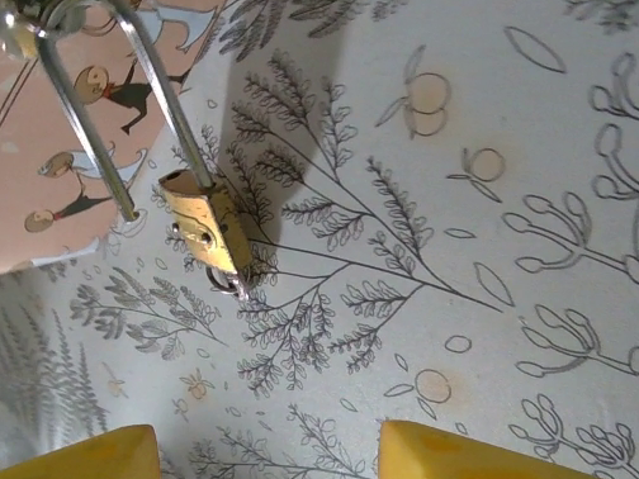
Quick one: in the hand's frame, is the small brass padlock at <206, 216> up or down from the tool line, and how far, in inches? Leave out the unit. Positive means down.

-1.0

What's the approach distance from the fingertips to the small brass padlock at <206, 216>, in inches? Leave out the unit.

2.2

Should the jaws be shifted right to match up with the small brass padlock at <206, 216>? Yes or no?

No

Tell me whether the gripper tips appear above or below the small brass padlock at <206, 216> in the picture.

Below

